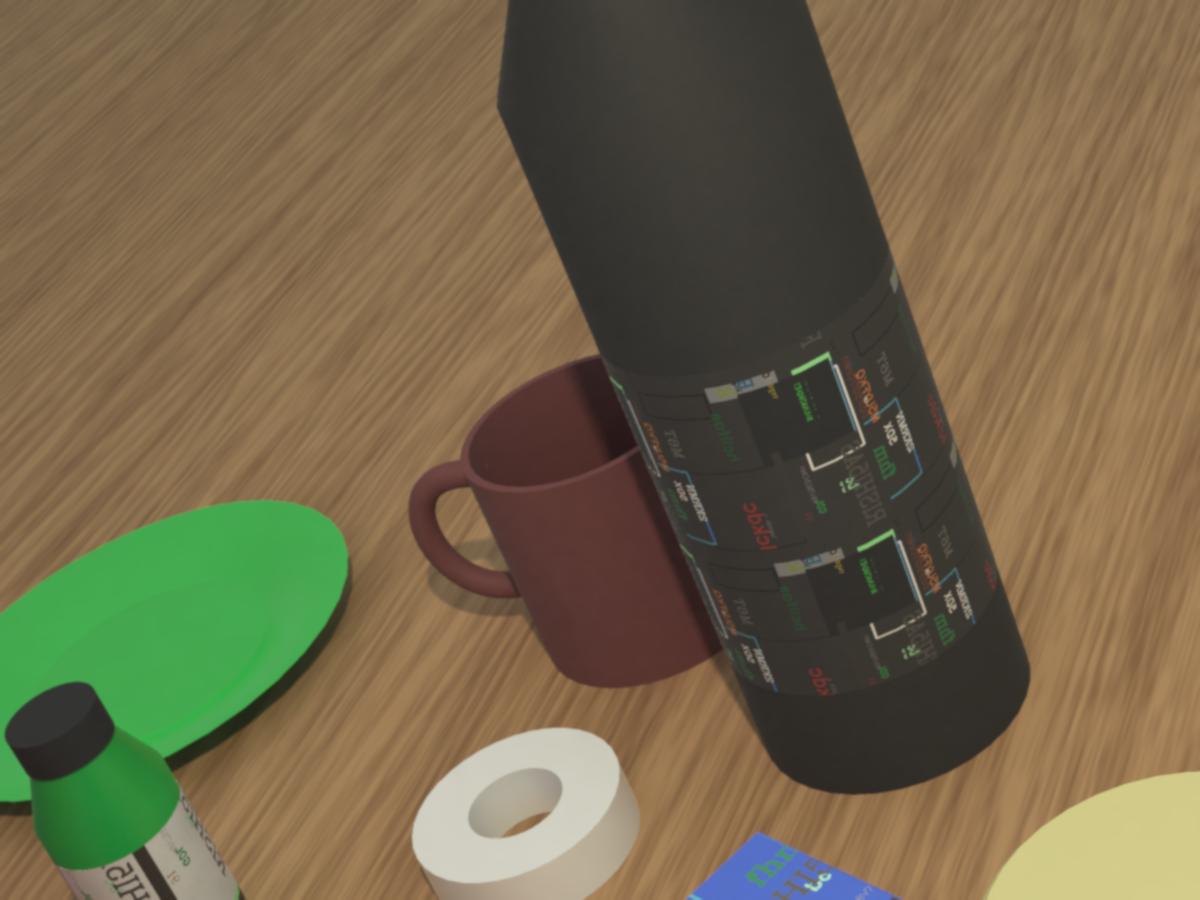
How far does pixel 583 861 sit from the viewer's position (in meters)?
0.70

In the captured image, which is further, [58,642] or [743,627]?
[58,642]

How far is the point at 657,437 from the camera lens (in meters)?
0.65

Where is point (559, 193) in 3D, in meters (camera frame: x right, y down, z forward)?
(-0.011, -0.068, 0.609)

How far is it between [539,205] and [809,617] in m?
0.14

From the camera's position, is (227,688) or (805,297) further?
(227,688)

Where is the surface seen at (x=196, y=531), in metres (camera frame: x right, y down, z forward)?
(-0.170, 0.034, 0.970)

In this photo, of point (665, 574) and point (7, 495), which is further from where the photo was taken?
point (7, 495)

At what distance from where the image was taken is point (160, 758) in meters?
0.71

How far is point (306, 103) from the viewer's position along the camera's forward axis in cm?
142.7

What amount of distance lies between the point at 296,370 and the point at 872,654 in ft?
1.64

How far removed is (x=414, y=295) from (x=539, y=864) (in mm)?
481

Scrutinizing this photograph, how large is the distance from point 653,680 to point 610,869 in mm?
93

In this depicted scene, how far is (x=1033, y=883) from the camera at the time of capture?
1.547ft

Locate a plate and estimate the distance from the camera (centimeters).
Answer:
(174, 621), 93.1 centimeters

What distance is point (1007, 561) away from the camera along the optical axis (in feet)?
2.52

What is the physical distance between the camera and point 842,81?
1.16 m

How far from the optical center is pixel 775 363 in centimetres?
61.9
